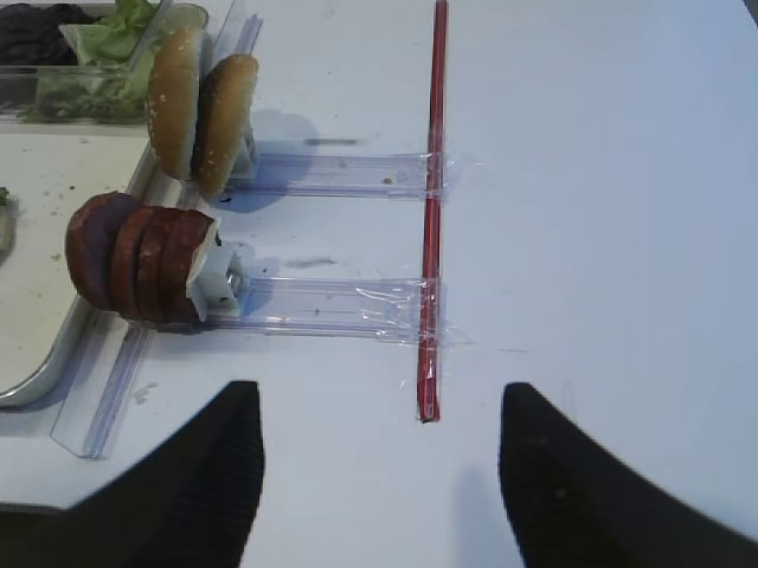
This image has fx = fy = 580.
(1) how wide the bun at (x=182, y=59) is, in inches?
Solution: 1.1 inches
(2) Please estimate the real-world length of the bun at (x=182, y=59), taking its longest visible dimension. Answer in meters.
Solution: 0.080 meters
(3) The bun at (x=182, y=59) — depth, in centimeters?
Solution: 31.5 centimeters
